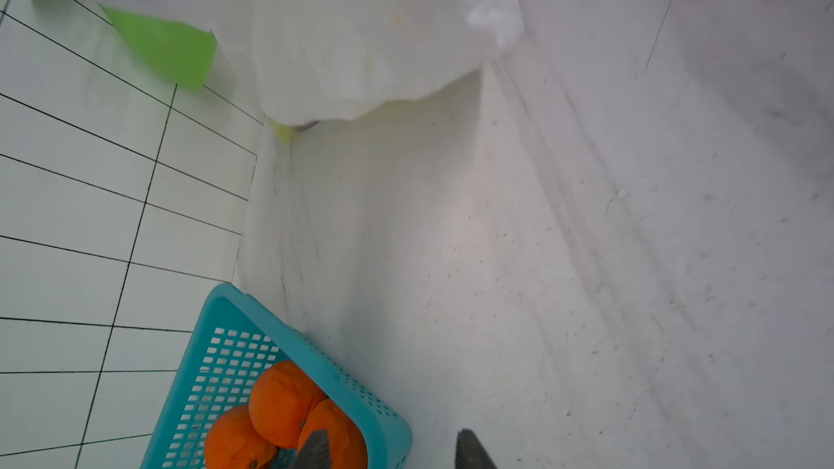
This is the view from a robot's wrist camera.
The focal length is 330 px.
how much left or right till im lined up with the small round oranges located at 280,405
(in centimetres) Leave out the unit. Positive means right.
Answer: -9.4
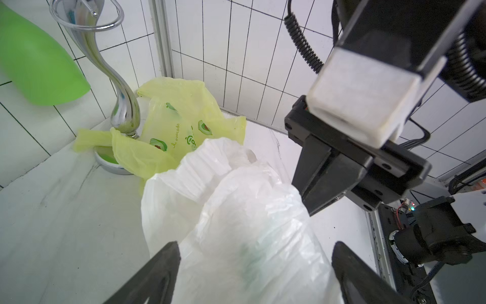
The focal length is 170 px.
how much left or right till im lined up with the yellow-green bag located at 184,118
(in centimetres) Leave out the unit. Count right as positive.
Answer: -13.7
